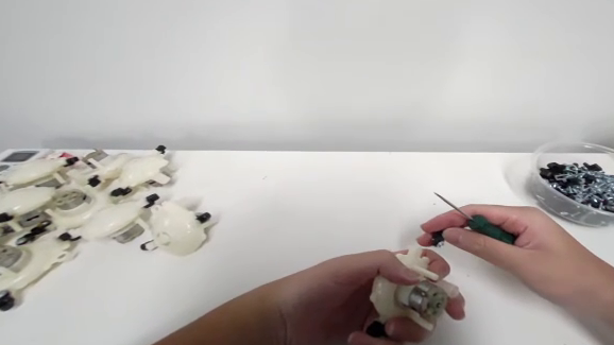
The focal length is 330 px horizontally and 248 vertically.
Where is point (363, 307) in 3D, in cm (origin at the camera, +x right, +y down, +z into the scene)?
(5.0, 14.2, 32.1)

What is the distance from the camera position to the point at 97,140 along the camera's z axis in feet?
2.283

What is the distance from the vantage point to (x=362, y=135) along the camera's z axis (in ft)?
1.894

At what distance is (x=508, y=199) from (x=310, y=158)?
0.917 ft

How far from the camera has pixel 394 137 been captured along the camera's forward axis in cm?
57.7

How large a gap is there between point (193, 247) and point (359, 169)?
0.224 metres

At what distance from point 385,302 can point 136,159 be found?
15.71 inches

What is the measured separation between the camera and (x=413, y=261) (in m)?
0.308

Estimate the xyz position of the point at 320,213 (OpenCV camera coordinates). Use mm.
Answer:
(19, 62, 439)

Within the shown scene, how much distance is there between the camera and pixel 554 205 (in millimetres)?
379

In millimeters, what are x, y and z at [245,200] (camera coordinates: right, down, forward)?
(-76, 42, 475)

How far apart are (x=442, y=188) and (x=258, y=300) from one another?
0.867 ft

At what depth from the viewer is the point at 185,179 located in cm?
52.5

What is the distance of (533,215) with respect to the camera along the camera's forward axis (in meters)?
0.276

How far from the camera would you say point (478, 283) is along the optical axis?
0.359 m

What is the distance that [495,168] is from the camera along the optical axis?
456 millimetres
